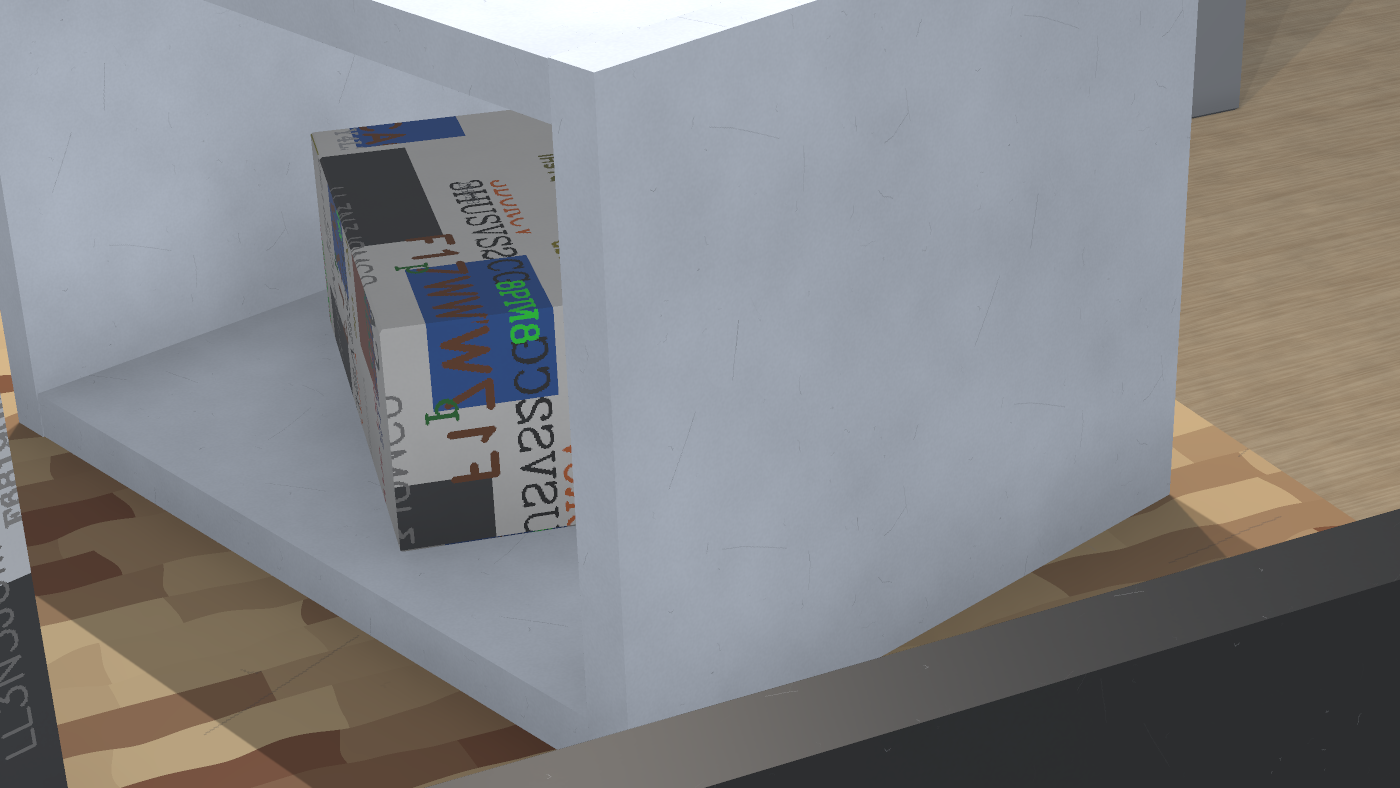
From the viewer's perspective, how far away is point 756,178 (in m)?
0.55

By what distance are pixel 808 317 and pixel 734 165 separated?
0.160ft

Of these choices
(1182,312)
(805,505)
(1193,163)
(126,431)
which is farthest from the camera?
(1193,163)

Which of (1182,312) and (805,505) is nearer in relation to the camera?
(805,505)

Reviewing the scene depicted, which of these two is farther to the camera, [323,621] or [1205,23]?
[1205,23]

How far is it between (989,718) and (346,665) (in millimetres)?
273

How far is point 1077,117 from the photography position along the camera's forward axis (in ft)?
2.04

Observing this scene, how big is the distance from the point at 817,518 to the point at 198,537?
0.646 feet

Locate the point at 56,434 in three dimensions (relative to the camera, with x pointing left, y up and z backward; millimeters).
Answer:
(193, -12, -754)

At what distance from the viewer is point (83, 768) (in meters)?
0.60

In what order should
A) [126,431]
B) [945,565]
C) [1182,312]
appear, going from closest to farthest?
[945,565]
[126,431]
[1182,312]

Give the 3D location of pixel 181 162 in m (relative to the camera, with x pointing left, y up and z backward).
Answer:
(0.158, 0.071, -0.765)

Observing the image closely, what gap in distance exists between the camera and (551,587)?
0.64 metres

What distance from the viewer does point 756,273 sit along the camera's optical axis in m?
0.56

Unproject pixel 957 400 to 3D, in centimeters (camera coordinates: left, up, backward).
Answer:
(-6.4, -0.2, -62.4)

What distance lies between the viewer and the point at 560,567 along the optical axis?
0.65 meters

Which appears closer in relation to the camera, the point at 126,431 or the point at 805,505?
the point at 805,505

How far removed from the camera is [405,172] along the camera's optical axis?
2.400ft

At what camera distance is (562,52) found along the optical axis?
0.52 m

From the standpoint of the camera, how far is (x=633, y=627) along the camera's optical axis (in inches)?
22.26

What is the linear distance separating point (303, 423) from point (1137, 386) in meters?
0.24

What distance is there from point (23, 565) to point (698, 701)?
16.0 centimetres

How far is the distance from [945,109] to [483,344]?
0.447ft
